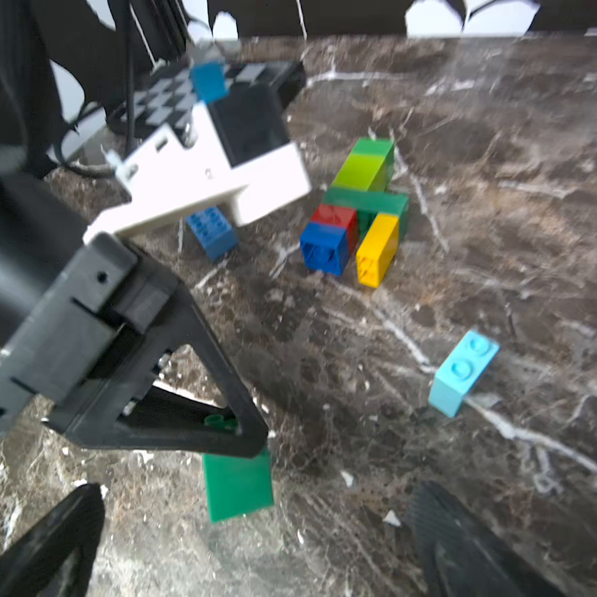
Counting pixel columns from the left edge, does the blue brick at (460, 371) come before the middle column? no
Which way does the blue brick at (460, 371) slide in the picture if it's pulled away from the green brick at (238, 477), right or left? right
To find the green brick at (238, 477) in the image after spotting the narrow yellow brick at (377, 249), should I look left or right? left
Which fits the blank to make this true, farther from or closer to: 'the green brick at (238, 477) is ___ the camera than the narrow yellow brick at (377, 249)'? closer to
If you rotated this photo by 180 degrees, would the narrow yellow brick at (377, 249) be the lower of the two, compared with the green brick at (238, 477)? yes
